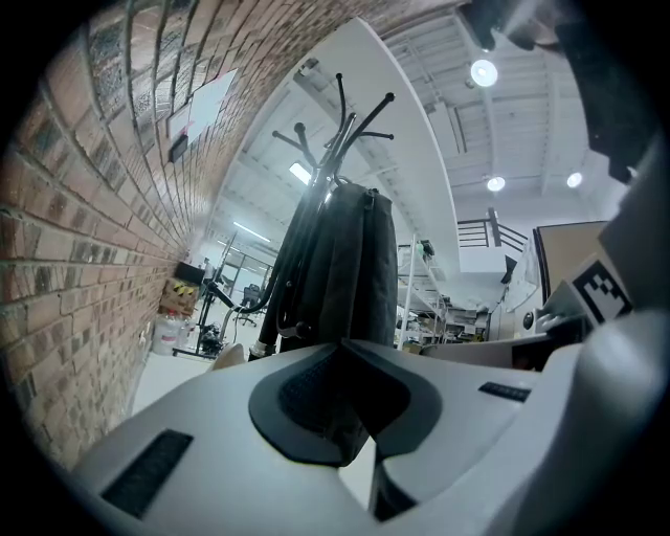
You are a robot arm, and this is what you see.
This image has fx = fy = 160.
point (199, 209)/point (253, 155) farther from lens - Point (253, 155)
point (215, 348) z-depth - 1.8m
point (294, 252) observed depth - 0.3m
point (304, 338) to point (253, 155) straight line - 2.9m
